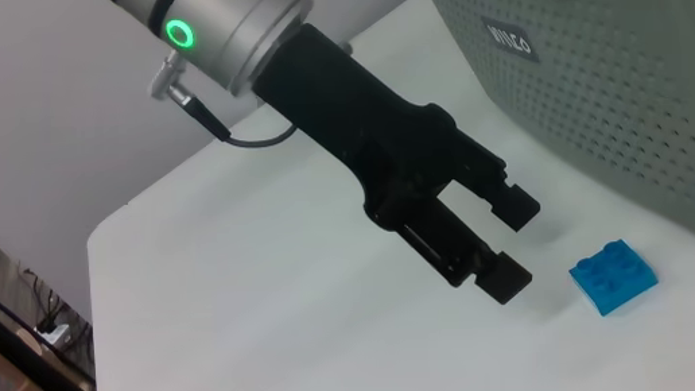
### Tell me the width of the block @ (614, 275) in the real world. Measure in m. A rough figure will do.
about 0.03m

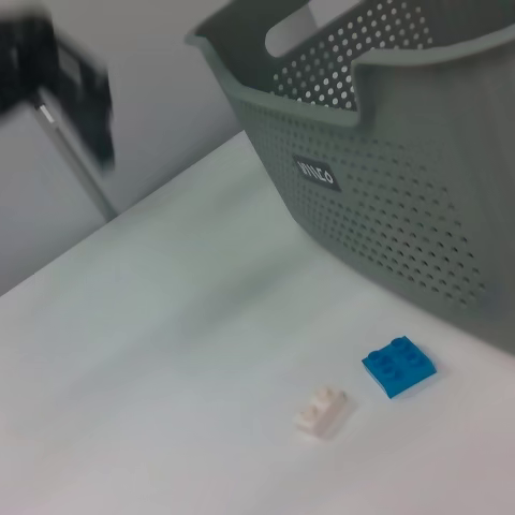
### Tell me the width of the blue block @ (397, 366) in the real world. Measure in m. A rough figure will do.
about 0.03m

